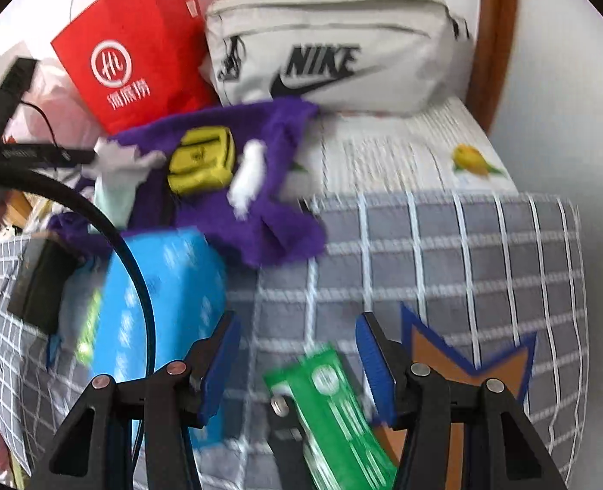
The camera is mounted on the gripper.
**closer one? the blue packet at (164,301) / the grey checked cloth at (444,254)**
Depth-wise, of the blue packet at (164,301) and the grey checked cloth at (444,254), the nearer is the blue packet.

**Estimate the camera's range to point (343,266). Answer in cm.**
Along the camera's viewing axis, point (343,266) is 20.5 centimeters out.

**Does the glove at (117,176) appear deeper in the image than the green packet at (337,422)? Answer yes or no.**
Yes

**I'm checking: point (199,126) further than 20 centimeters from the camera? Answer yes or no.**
Yes

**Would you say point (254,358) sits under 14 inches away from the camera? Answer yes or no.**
Yes

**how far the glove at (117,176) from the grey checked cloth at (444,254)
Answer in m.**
The glove at (117,176) and the grey checked cloth at (444,254) are 0.347 meters apart.

